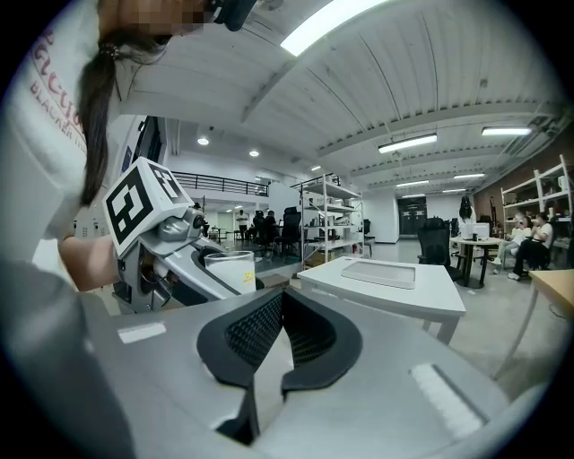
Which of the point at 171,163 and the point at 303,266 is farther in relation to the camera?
the point at 171,163

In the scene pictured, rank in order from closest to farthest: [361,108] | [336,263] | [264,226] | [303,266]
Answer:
1. [336,263]
2. [361,108]
3. [303,266]
4. [264,226]

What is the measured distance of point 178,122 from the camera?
2727 mm

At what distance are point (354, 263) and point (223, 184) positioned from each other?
239.40 inches

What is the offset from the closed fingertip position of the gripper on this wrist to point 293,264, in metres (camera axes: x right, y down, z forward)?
(0.105, 0.531, 1.936)

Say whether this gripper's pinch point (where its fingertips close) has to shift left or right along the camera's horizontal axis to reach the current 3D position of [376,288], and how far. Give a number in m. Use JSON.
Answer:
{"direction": "right", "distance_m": 0.305}

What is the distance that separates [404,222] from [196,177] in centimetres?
873.7

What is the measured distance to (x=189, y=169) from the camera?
4632mm

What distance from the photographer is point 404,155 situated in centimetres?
212.2

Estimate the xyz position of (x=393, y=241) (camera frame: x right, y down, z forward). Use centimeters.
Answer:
(404.6, 58.7, 438.9)

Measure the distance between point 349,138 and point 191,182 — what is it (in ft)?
18.87

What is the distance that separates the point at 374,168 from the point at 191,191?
20.887 ft

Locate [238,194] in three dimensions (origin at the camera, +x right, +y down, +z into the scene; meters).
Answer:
(-2.271, -1.488, 5.957)

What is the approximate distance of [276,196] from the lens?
21.782 ft

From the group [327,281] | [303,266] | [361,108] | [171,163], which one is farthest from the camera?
[171,163]

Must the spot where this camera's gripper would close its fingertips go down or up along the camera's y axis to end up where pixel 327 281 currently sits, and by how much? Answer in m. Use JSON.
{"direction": "down", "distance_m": 0.164}

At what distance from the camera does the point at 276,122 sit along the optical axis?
159.1 centimetres

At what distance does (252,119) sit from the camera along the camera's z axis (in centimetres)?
149.6

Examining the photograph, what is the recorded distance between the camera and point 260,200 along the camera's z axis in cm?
660.9

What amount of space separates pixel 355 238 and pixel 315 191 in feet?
4.42

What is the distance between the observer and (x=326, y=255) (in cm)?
175.0

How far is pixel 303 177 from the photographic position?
7157 millimetres

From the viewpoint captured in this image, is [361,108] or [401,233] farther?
[401,233]

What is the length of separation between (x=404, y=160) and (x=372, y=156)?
0.78m

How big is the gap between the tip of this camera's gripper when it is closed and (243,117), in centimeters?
194.0

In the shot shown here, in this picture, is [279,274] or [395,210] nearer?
[279,274]

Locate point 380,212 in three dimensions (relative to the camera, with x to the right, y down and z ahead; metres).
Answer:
(3.670, -0.526, 4.700)
